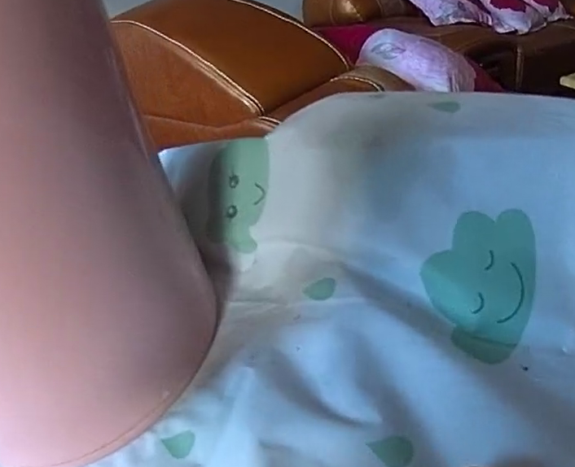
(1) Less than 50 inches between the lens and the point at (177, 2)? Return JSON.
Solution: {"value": true}
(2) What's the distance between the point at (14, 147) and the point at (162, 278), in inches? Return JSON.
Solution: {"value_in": 3.0}
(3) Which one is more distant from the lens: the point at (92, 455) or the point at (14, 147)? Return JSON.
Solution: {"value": "point at (92, 455)"}
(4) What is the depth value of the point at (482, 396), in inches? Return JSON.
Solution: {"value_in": 5.6}
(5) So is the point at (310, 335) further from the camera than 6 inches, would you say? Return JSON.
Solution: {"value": true}
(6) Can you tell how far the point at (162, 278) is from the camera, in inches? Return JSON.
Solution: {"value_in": 7.1}
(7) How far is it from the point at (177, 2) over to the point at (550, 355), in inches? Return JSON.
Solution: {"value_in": 45.3}
